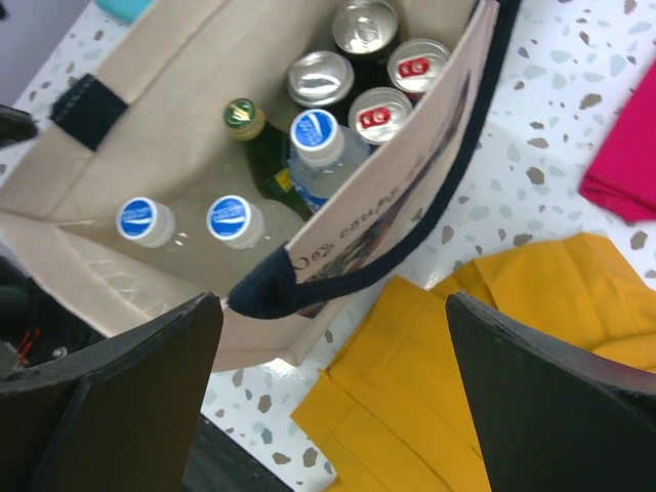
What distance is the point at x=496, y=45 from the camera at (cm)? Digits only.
23.1

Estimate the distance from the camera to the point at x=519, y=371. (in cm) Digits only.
9.2

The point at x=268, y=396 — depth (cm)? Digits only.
42.5

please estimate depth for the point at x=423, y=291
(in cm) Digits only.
37.6

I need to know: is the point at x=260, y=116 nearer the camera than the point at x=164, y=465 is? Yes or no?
No

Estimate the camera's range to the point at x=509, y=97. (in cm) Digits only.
44.5

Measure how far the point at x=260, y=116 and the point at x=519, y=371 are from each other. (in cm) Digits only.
25.4

